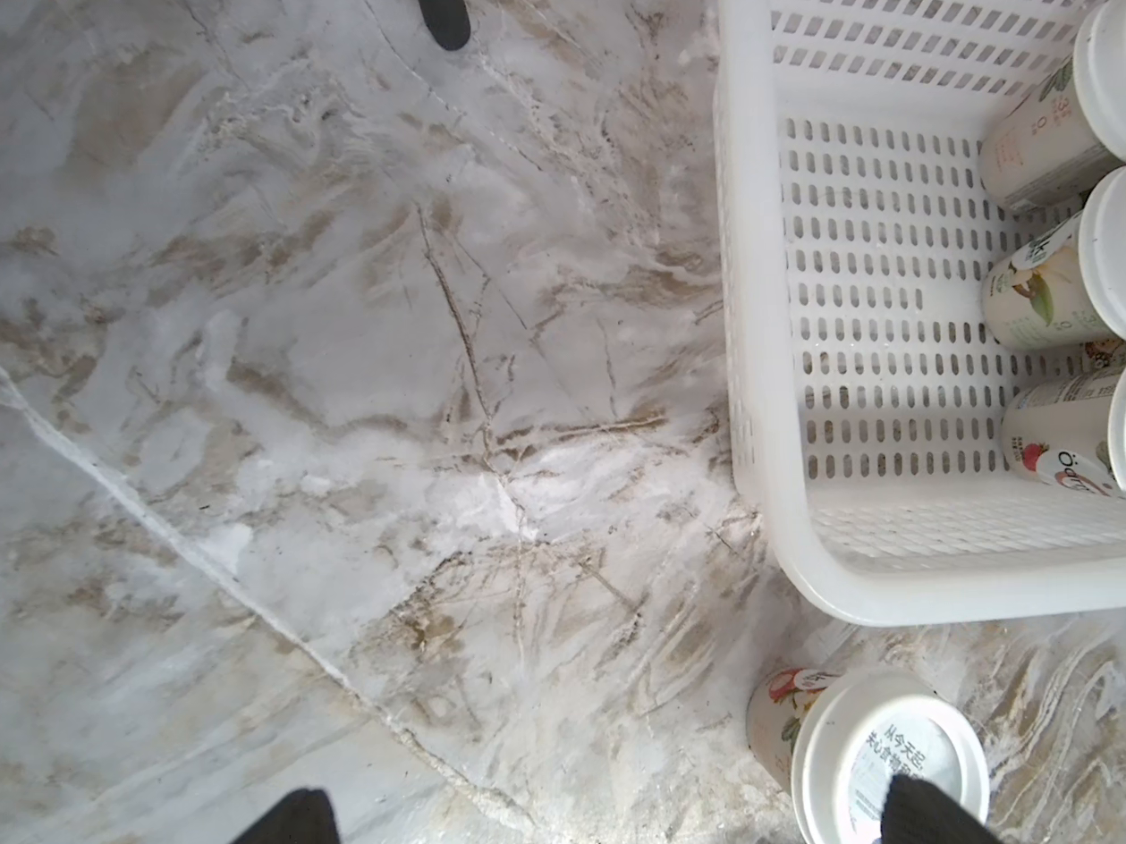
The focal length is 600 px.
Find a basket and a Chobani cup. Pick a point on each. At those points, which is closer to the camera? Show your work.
Basket: at (892, 21), depth ≈ 26.2 cm
Chobani cup: at (838, 730), depth ≈ 20.7 cm
Comparison: 20.7 < 26.2
Closer to the camera: Chobani cup
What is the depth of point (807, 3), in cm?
24.9
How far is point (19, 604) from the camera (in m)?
0.215
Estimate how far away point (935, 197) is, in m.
0.311
